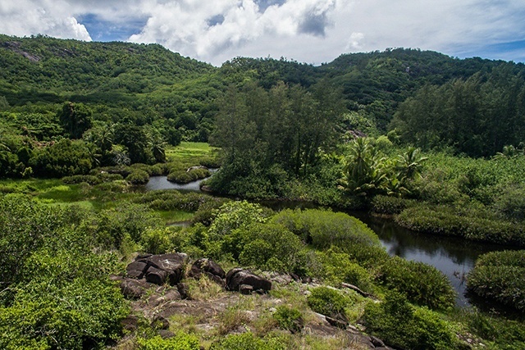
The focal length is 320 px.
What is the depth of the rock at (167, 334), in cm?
737.5
